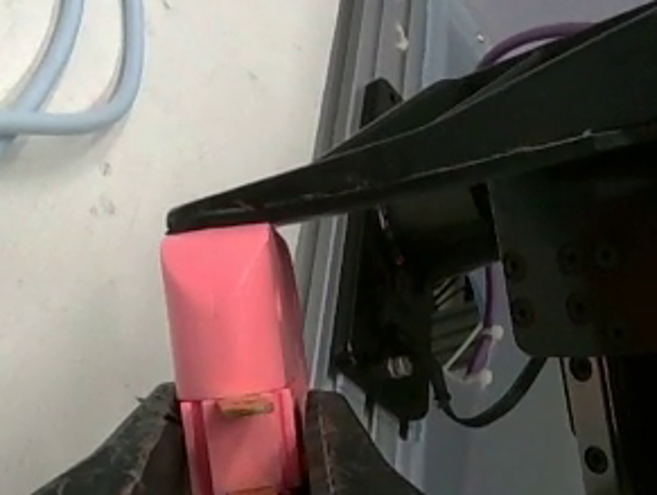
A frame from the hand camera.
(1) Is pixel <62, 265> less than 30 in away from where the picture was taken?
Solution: Yes.
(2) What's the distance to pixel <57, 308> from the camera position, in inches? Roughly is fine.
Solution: 11 in.
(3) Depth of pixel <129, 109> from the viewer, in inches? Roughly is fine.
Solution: 13 in.
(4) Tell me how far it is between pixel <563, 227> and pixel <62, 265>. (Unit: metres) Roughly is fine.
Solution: 0.18 m.
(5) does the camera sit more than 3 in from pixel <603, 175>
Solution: Yes.
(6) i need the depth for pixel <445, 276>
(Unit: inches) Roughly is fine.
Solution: 19 in.
